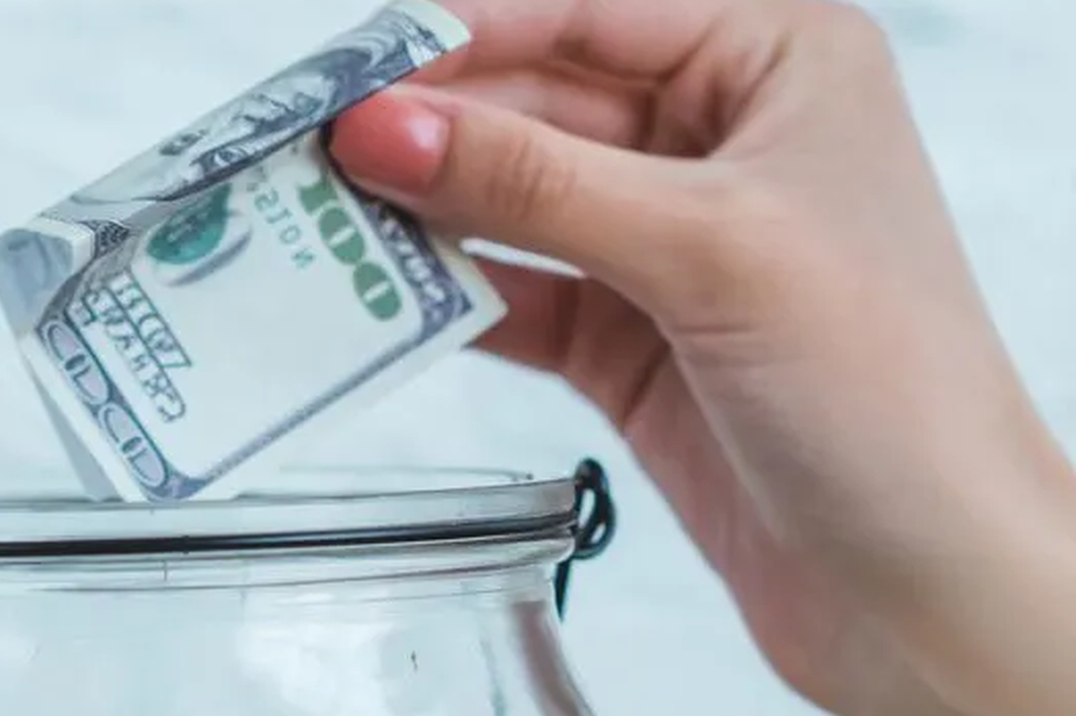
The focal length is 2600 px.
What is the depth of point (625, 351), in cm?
50.4
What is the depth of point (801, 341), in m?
0.403
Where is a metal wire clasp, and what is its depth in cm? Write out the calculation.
Location: (588, 524)
Opposite edges: (561, 616), (602, 464)
Apparent size = √((602 − 561)² + (616 − 464)²) = 157 px
Real size ≈ 2.6 cm
Distance from the camera = focal length × real size / apparent size = 2600 × 2.6 / 157 = 43.1 cm
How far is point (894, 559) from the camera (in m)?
0.422
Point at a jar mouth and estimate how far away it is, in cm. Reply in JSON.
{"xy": [132, 522], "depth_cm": 37.1}
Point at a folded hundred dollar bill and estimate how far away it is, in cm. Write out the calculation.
Location: (235, 284)
Opposite edges: (58, 431), (465, 42)
Apparent size = √((465 − 58)² + (431 − 42)²) = 563 px
Real size ≈ 8.8 cm
Distance from the camera = focal length × real size / apparent size = 2600 × 8.8 / 563 = 40.6 cm
